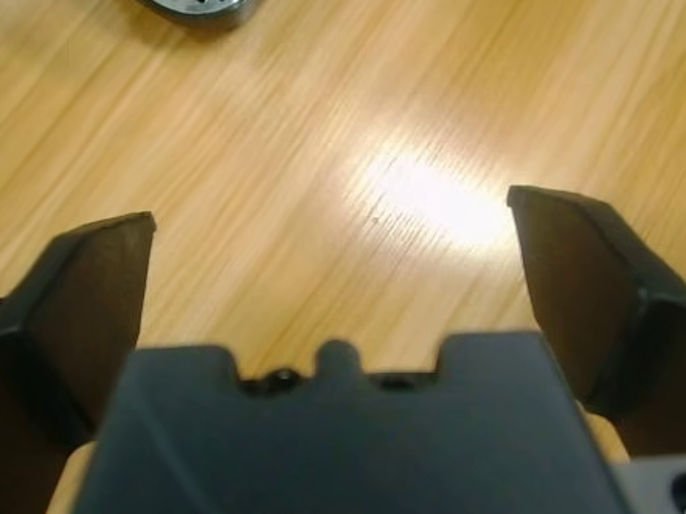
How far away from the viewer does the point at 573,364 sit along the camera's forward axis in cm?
9.4

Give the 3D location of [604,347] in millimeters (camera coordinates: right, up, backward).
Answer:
(46, -16, -84)

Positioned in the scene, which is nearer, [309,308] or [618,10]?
[309,308]

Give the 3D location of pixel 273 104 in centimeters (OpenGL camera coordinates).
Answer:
(-3.4, 7.5, -22.3)

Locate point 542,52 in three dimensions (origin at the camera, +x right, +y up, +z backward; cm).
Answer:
(11.0, 11.3, -25.6)

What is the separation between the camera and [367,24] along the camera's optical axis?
23.6 cm

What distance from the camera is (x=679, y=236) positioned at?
0.265 m

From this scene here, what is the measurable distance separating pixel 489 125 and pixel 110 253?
8.22 inches

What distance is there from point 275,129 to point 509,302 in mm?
148

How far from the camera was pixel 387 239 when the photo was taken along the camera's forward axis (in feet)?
0.758

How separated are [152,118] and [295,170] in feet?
0.232

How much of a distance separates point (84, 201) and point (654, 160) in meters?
0.300

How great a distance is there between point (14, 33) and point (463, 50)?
0.716 feet

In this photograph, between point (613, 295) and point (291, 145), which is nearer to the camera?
point (613, 295)

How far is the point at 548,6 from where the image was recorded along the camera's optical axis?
25.8 cm

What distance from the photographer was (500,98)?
0.249m

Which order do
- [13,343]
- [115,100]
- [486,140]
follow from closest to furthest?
[13,343]
[115,100]
[486,140]

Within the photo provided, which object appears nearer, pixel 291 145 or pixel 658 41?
pixel 291 145

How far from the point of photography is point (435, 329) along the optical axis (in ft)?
0.765

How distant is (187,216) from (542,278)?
0.160 m

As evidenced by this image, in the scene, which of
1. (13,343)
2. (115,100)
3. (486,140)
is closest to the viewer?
(13,343)

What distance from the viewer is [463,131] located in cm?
24.3

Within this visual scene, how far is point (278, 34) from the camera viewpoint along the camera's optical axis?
22.6 cm
